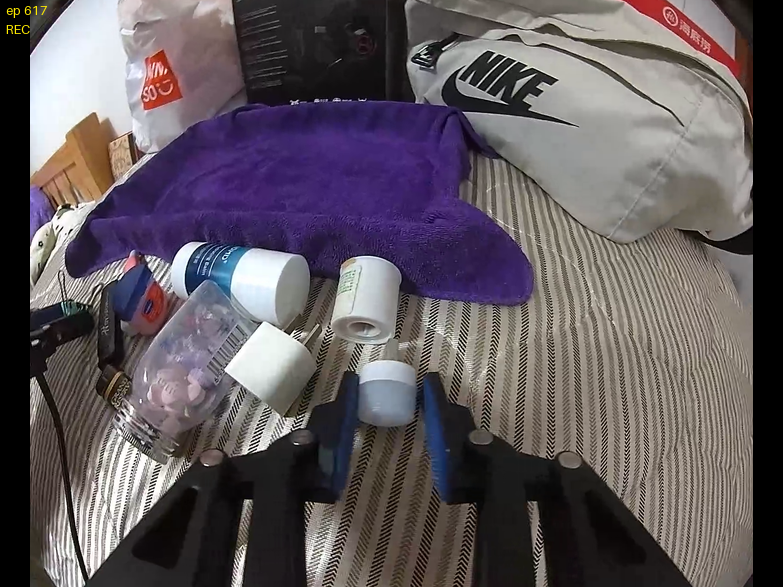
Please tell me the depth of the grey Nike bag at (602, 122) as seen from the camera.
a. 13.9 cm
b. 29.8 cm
a
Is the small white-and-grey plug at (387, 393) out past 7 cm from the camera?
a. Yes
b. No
a
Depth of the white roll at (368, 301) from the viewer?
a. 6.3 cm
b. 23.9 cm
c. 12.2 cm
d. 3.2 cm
c
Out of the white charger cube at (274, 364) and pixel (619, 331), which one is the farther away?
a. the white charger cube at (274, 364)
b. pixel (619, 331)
b
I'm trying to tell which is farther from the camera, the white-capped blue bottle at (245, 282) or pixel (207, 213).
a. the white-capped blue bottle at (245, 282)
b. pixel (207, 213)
b
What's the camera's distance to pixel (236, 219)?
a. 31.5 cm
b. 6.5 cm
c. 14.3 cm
c
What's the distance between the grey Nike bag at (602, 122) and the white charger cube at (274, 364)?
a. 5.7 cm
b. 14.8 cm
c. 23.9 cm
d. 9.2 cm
c
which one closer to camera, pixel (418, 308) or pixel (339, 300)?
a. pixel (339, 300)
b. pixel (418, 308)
a
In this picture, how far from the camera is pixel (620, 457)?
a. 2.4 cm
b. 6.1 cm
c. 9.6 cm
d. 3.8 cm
c
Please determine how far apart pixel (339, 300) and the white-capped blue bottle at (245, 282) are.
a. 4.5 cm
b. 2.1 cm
a
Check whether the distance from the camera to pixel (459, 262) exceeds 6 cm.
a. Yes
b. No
a
